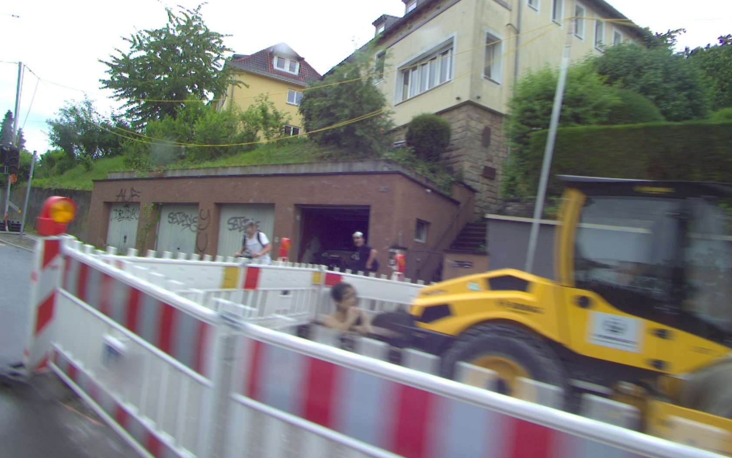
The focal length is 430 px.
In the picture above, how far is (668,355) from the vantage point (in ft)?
12.6

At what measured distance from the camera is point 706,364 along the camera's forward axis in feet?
12.2

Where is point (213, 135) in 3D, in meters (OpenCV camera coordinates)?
(-5.55, -3.27, 15.64)

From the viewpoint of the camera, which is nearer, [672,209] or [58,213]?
[672,209]

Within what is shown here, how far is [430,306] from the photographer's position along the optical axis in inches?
192

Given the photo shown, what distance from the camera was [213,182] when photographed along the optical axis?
12.6m

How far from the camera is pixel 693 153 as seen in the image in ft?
25.2

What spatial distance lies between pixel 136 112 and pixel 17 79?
14.4 m

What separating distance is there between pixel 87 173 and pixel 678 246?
2320cm

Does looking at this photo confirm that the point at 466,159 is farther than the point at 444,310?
Yes

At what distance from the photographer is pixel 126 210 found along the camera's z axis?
598 inches

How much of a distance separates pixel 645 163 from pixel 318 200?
7063 mm

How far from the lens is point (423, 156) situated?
14.6m

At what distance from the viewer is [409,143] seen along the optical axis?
14.9 metres

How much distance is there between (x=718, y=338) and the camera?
12.1ft

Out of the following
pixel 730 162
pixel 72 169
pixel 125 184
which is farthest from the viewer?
pixel 72 169

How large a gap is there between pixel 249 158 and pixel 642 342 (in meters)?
12.9

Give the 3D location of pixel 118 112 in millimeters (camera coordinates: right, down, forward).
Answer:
(-14043, -6348, 24405)

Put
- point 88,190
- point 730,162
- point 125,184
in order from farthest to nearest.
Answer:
point 88,190 → point 125,184 → point 730,162

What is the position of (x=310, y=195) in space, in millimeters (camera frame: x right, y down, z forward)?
(-1424, -829, 10977)

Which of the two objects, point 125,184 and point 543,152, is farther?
point 125,184

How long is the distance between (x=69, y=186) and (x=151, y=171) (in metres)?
5.07

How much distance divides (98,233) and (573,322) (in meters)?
16.1
